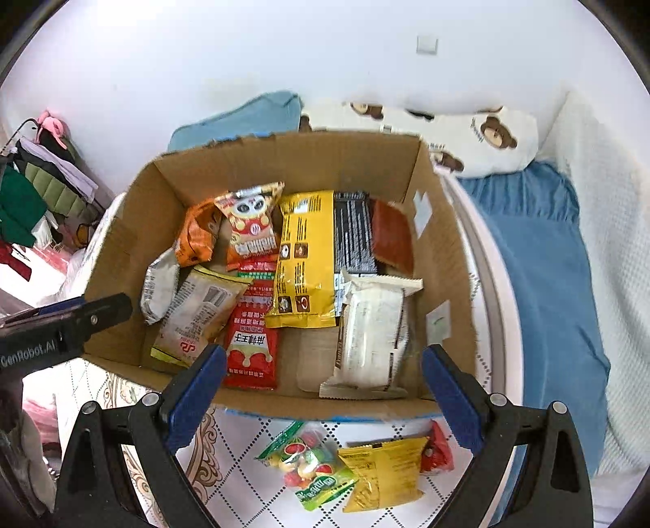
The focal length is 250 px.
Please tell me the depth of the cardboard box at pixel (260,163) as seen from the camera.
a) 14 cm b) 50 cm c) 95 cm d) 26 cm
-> d)
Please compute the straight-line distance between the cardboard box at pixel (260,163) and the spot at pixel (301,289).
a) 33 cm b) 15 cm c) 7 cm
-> b)
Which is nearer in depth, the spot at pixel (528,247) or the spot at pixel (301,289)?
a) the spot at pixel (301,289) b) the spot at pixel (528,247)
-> a)
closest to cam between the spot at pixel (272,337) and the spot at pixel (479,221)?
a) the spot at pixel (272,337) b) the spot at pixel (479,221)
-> a)
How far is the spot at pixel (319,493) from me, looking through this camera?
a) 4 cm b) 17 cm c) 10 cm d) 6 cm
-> b)
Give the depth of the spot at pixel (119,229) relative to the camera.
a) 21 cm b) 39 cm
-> a)
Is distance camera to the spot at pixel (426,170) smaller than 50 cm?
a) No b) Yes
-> b)
